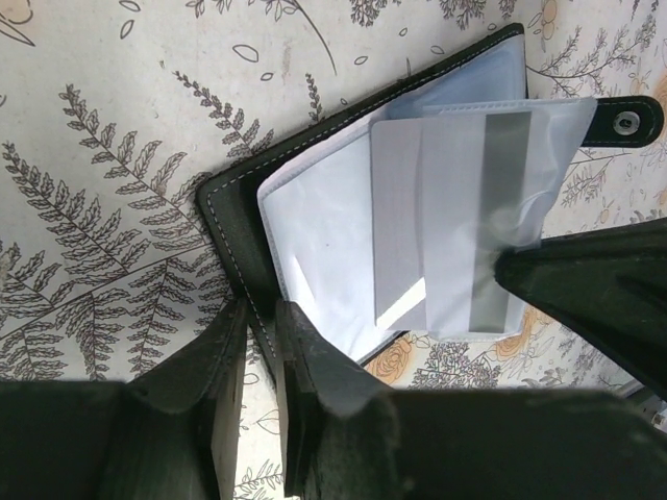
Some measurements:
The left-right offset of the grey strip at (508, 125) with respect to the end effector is 7.7 centimetres right.
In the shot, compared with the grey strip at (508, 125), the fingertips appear lower.
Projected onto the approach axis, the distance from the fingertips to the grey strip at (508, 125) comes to 3.9 centimetres.
